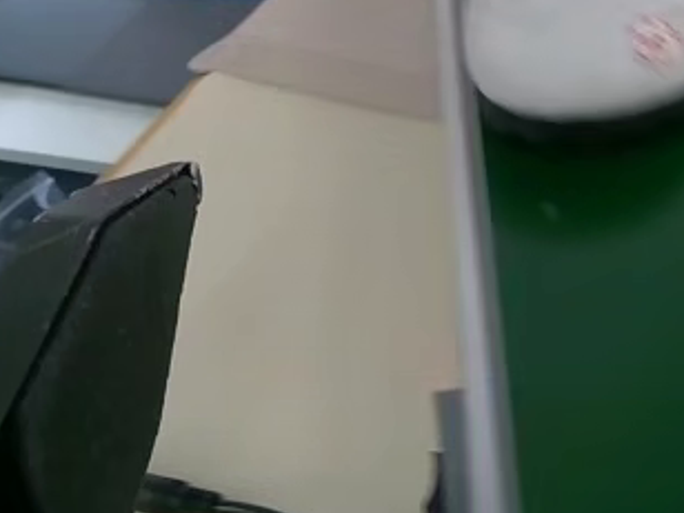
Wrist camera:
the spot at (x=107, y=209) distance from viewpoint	86 millimeters
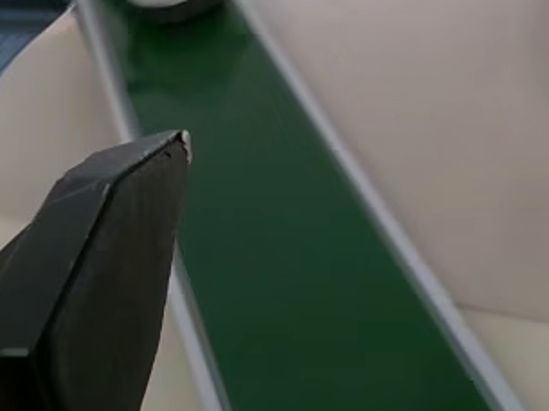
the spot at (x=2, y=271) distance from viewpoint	71 millimeters
